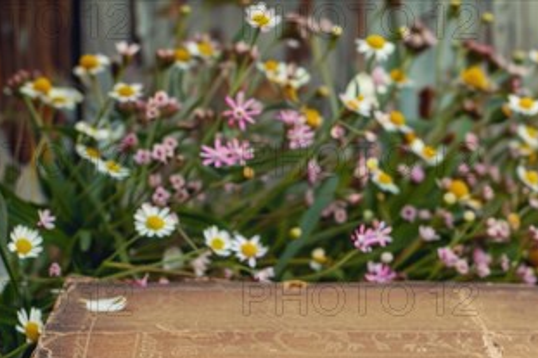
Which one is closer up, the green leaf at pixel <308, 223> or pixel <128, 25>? the green leaf at pixel <308, 223>
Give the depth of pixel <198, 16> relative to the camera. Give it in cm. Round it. around 95 cm
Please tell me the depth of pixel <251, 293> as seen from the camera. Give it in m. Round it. around 0.75 m
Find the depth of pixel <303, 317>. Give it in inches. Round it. around 29 in
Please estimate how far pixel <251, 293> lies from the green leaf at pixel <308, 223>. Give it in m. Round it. around 0.07 m
